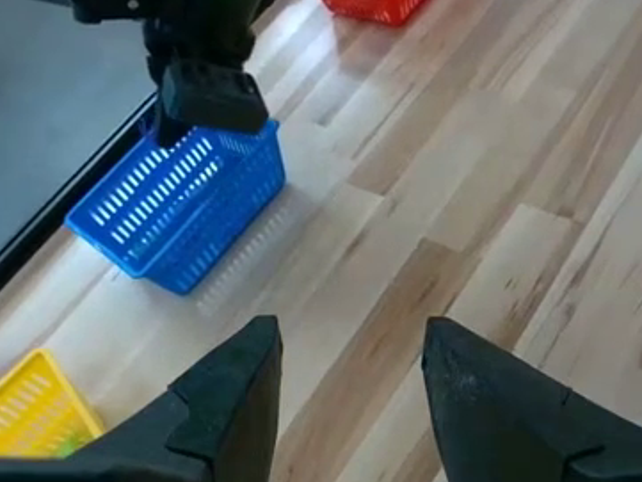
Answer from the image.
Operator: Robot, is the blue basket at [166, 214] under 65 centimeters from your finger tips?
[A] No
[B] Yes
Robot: [B] Yes
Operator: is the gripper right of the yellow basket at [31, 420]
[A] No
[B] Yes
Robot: [B] Yes
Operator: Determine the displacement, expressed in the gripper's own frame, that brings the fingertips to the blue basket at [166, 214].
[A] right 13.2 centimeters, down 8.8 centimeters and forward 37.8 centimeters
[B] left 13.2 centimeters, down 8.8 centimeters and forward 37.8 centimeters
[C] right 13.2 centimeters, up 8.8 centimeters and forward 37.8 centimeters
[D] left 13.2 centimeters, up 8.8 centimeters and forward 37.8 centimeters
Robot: [B] left 13.2 centimeters, down 8.8 centimeters and forward 37.8 centimeters
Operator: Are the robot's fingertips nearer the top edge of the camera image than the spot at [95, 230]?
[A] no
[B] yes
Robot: [A] no
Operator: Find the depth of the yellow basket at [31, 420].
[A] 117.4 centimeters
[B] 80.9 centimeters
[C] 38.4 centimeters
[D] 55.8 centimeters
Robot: [C] 38.4 centimeters
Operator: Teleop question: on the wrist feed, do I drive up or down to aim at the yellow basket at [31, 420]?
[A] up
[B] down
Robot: [B] down
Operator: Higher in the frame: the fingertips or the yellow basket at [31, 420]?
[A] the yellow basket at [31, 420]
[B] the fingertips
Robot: [B] the fingertips
